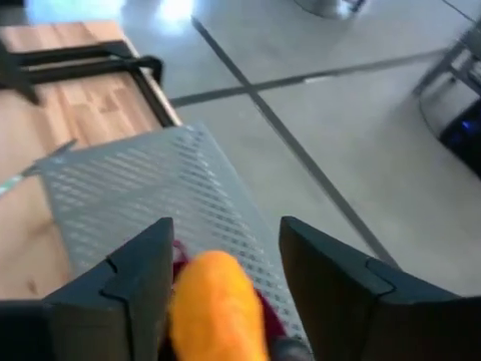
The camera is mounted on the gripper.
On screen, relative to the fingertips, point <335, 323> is lower.
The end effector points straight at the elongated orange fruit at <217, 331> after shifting 0.3 centimetres left and 7.9 centimetres down.
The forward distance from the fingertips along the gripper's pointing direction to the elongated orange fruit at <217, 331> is 3.5 centimetres.
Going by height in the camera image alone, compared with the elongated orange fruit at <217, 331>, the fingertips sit higher.
